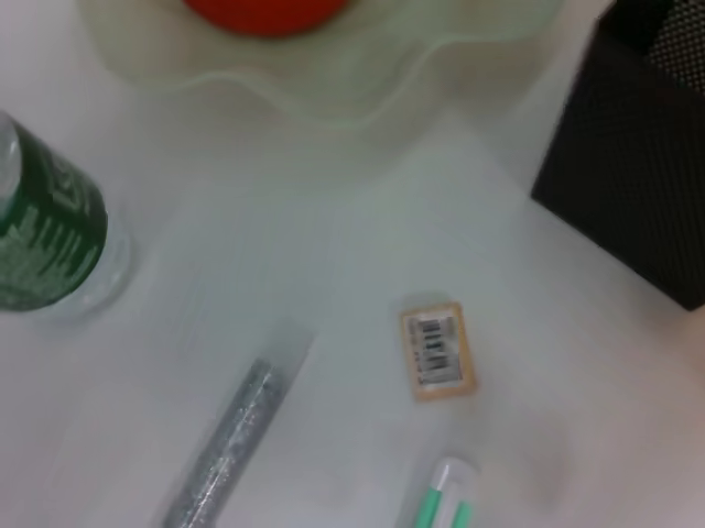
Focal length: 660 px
Q: how far is the eraser near [438, 350] from point [506, 486] in real life
[cm] Digits only.
A: 5.1
Q: Guess how far the glue stick near [226, 441] is from the lens. [cm] Digits only.
A: 23.1
Q: What depth does the camera see the eraser near [438, 350] at, in cm? Digits only.
A: 23.1
Q: Depth to point [280, 124], please. [cm] Digits only.
A: 27.1
Q: I'd like the distance from the camera to point [542, 504]. [cm] Digits only.
A: 22.7
